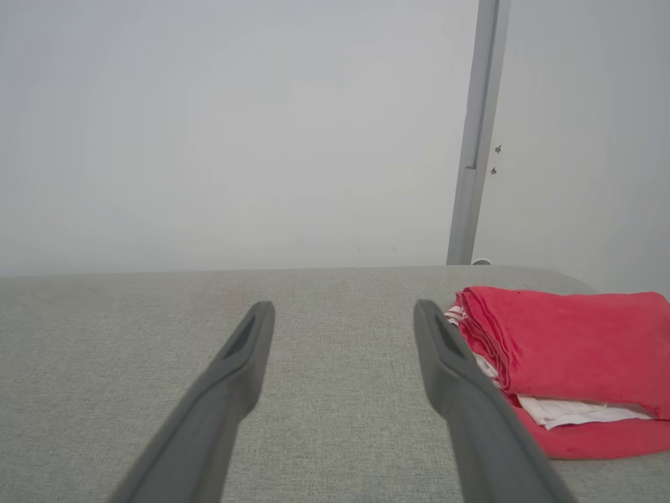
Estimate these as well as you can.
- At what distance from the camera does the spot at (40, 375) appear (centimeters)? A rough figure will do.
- 29 centimeters
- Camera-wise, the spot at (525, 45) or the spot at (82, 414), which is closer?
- the spot at (82, 414)
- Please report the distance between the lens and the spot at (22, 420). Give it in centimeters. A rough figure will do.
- 25 centimeters
